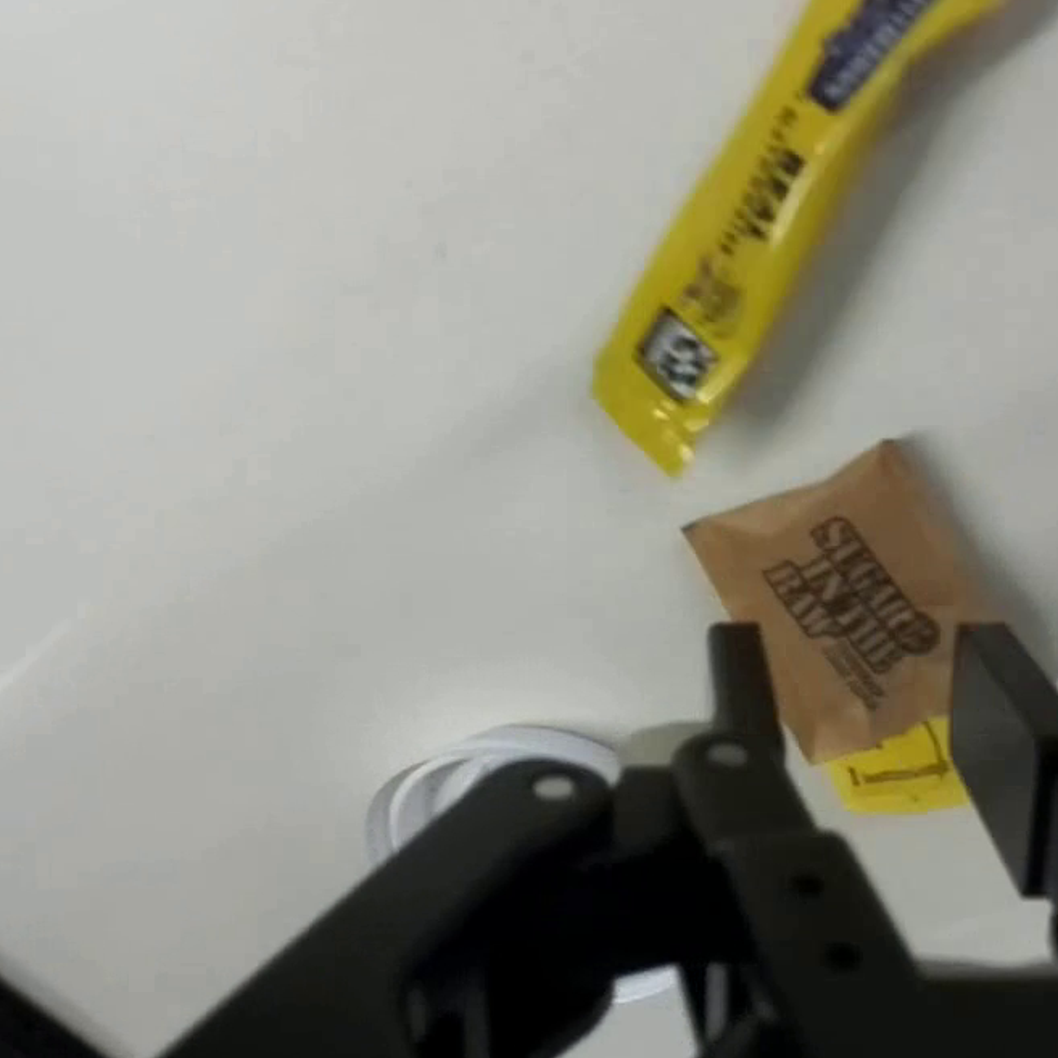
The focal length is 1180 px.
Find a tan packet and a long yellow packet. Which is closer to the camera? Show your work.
Tan packet: pixel (833, 562), depth ≈ 22.9 cm
Long yellow packet: pixel (891, 7), depth ≈ 17.8 cm
Depths: 17.8 < 22.9
Answer: long yellow packet
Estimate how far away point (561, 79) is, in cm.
20.4
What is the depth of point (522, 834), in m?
0.11
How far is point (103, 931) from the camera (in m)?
0.40
